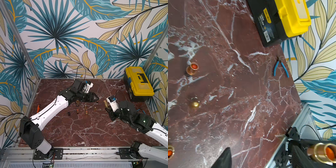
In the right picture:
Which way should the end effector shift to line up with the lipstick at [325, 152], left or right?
right
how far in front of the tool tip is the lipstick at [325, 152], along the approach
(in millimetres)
approximately 9 millimetres
